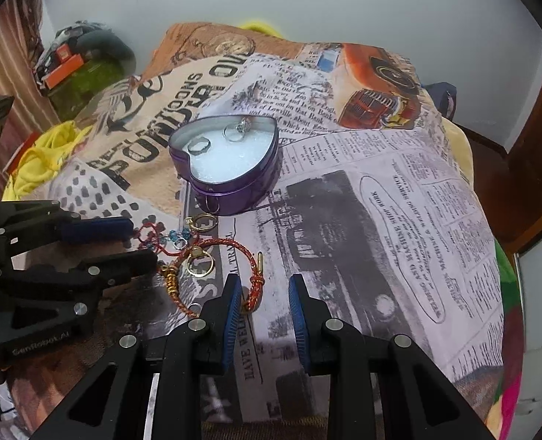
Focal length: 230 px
pixel (297, 195) distance from viewpoint: 18.0 cm.
real distance pixel (325, 321) to pixel (297, 195): 11.7 cm.
more distant: pixel (180, 300) or pixel (325, 321): Pixel (180, 300).
pixel (151, 303) depth from viewpoint: 12.5 cm.
d(pixel (394, 271), pixel (192, 309)): 13.1 cm.
sensor-to-pixel (192, 309) distance: 12.4 cm.
pixel (158, 254) to pixel (180, 300) dist: 4.1 cm.
pixel (158, 254) depth estimate: 14.8 cm.
